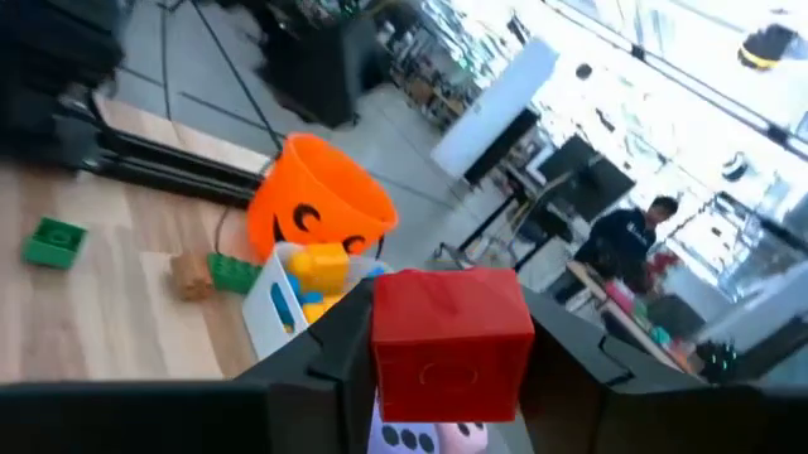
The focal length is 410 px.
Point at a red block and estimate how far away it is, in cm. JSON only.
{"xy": [452, 325], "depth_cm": 8.2}
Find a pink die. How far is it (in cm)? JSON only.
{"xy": [463, 435], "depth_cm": 38.0}
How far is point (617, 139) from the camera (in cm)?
459.4
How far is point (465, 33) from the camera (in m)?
5.300
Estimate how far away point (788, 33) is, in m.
3.734
